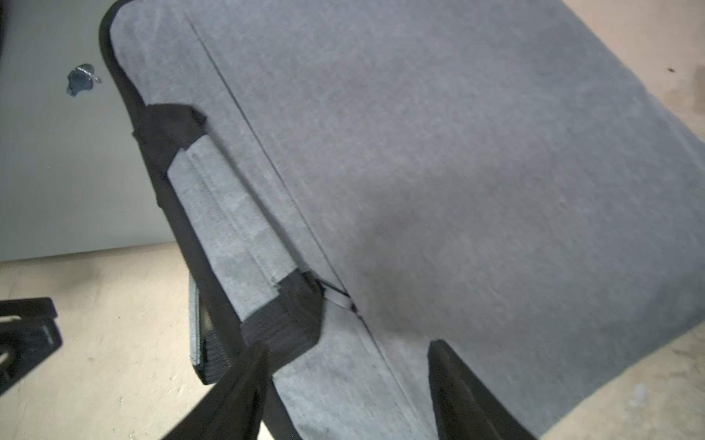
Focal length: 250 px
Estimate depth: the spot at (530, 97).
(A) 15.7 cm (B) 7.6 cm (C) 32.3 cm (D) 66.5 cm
(A)
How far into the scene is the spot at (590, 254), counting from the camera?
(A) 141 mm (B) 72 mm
(A)
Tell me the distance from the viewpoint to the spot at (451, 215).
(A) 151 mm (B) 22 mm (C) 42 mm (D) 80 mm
(A)
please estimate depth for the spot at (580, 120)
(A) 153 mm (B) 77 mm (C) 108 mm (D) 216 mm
(A)
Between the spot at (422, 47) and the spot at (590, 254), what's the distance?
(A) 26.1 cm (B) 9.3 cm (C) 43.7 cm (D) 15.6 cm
(D)
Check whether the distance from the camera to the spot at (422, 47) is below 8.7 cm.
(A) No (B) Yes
(A)
